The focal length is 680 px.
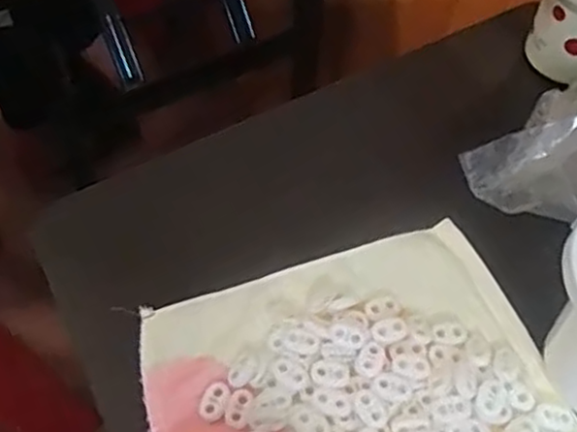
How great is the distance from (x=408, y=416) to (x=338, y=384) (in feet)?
0.140

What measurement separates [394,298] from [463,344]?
1.93 inches

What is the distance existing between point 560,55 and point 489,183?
18.3 centimetres

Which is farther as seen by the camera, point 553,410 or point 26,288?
point 26,288

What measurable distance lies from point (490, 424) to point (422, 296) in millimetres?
90

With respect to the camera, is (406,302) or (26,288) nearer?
(406,302)

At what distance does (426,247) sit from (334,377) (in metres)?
0.119

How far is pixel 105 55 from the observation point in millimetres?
1082

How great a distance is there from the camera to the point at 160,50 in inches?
50.83

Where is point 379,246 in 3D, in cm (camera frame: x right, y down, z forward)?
(6.2, 2.0, 47.2)

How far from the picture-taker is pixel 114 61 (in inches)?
43.78

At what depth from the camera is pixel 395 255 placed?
1.542ft

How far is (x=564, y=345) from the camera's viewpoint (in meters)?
0.406

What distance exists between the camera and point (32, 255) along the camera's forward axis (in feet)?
4.552

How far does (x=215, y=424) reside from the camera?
1.317 feet

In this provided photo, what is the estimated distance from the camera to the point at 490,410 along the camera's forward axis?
1.321ft

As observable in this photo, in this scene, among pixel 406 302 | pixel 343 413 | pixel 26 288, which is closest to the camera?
pixel 343 413

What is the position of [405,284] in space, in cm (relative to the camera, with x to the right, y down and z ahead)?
(7.8, 4.5, 46.3)

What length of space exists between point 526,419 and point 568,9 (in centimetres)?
30.4

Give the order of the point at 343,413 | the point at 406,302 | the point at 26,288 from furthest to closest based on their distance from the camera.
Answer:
the point at 26,288
the point at 406,302
the point at 343,413

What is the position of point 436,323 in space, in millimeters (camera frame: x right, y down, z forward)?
(92, 66, 438)

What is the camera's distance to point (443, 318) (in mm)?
442

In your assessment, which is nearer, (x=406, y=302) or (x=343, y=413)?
(x=343, y=413)
